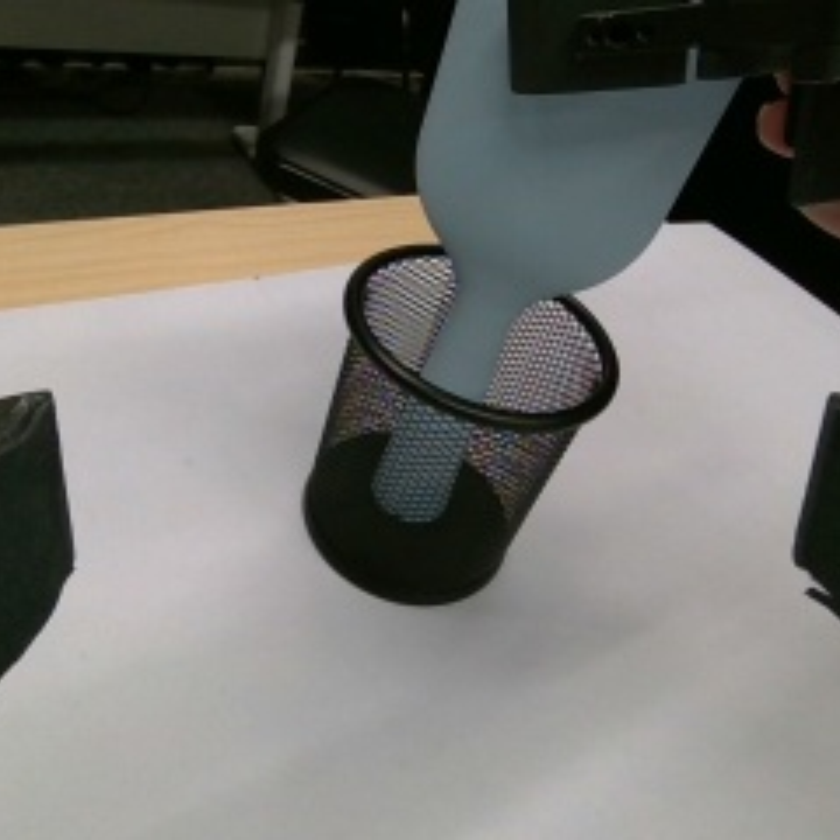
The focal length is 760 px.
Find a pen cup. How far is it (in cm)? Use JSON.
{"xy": [414, 561], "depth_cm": 26.4}
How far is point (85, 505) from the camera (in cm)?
27.3
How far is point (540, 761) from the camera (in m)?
0.246
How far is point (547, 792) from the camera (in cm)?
23.9
